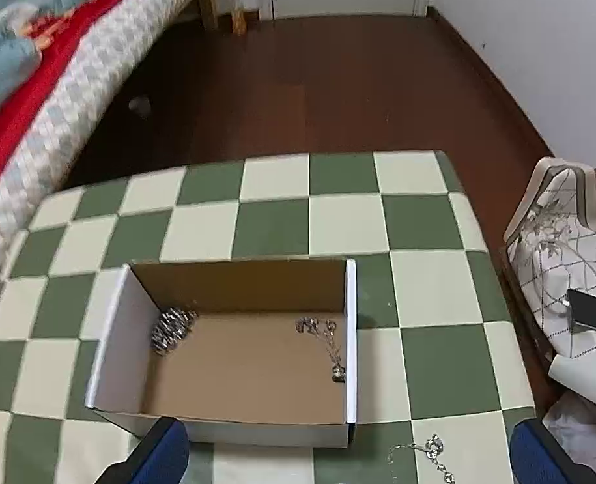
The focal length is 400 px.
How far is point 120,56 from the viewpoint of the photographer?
0.870 meters

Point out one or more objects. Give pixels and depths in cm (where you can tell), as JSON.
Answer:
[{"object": "silver bracelet", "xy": [426, 482]}, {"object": "bunched silver chain", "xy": [172, 327]}, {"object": "thin pendant necklace", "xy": [330, 343]}, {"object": "green-and-cream checkered table", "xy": [417, 270], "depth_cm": 36.1}, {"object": "shallow cardboard box", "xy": [247, 374], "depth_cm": 31.0}]

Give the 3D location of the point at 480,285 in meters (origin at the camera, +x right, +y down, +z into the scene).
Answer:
(0.168, 0.037, 0.344)

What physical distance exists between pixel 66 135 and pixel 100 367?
0.570 metres

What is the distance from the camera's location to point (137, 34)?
3.168 feet

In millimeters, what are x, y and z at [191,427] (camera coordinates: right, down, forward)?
(-73, 117, 237)

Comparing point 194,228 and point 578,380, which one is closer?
point 194,228

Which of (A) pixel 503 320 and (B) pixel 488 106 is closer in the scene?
(A) pixel 503 320

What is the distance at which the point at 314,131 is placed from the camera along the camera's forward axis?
1270mm

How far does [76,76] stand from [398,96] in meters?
1.086

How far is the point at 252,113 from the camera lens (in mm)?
1376

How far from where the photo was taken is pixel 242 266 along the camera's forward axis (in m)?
0.300

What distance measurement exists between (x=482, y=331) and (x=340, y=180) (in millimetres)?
226

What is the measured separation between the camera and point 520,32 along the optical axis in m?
1.114

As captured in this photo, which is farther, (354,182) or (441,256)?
(354,182)

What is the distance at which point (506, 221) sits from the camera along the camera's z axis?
0.977m

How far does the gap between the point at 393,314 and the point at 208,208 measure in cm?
23.1

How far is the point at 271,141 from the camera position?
49.49 inches
